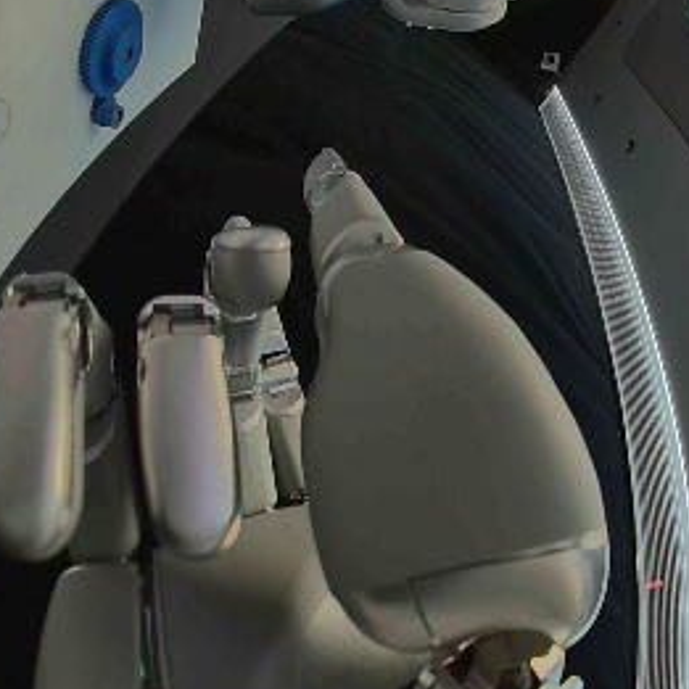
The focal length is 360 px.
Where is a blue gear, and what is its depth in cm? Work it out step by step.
Location: (112, 56)
Opposite edges: (110, 1), (110, 96)
Size in the image = 96 − 1 = 95 px
Actual size ≈ 5.5 cm
Depth = focal length × actual size / size in the image = 360 × 5.5 / 95 = 20.8 cm
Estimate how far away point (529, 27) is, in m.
2.22
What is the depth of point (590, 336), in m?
1.20
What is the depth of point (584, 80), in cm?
210.5
